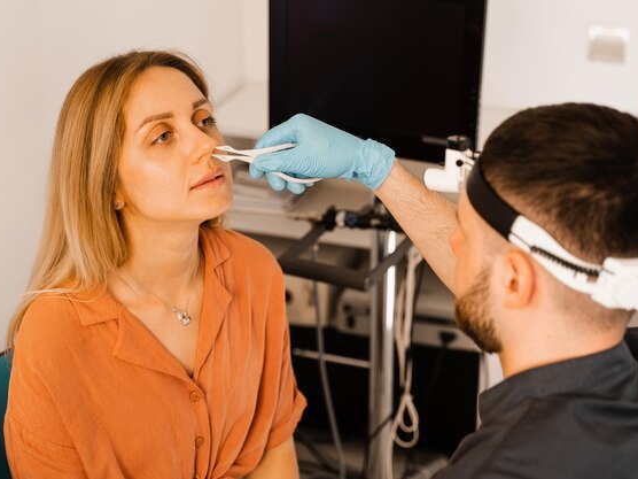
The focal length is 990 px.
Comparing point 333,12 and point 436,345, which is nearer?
point 333,12

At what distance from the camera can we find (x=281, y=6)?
2.36m

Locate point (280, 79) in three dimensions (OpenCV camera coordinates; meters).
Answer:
(-0.09, -0.39, 2.43)

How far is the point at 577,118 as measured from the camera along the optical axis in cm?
120

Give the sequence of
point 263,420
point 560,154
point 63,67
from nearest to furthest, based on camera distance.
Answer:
point 560,154
point 263,420
point 63,67

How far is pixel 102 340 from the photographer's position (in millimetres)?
1700

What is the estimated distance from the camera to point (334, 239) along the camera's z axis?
268 centimetres

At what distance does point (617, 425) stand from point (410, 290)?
1.30 m

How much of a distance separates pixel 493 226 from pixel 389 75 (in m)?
1.15

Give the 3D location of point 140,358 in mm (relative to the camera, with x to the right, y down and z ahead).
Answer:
(-308, 206, 1715)

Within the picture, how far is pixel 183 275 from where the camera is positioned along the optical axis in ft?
6.06

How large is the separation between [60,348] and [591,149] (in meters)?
0.93

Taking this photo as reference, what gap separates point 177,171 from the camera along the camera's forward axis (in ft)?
5.72

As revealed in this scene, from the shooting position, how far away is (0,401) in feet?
5.87

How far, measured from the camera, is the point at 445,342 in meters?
2.81

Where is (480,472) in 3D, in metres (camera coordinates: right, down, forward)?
(0.20, 0.28, 1.21)

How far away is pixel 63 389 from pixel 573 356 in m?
0.83

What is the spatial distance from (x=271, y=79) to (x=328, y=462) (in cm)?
117

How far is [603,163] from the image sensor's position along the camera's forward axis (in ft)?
3.84

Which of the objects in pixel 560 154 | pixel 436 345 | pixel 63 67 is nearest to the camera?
pixel 560 154

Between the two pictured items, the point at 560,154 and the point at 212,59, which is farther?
the point at 212,59

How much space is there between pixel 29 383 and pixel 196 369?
308 millimetres

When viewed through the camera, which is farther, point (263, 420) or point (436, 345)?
point (436, 345)
